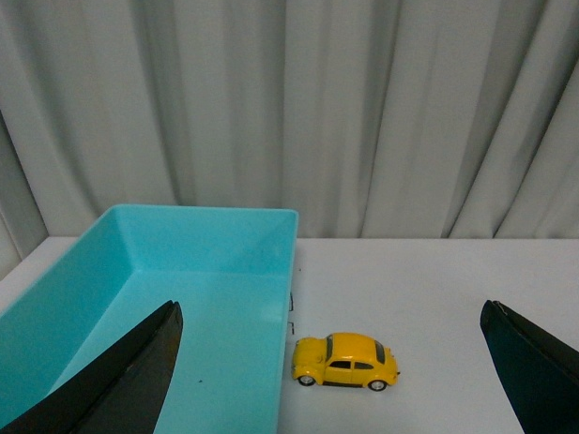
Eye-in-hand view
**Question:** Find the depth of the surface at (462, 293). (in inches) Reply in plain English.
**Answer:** The surface at (462, 293) is at a depth of 19.4 in.

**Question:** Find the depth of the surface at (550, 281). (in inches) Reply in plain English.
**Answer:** The surface at (550, 281) is at a depth of 20.3 in.

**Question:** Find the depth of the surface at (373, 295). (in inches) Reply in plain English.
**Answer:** The surface at (373, 295) is at a depth of 19.3 in.

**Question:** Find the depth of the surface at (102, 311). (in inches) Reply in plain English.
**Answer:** The surface at (102, 311) is at a depth of 17.5 in.

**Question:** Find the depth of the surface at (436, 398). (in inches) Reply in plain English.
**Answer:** The surface at (436, 398) is at a depth of 14.2 in.

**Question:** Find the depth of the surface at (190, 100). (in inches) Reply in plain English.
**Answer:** The surface at (190, 100) is at a depth of 19.0 in.

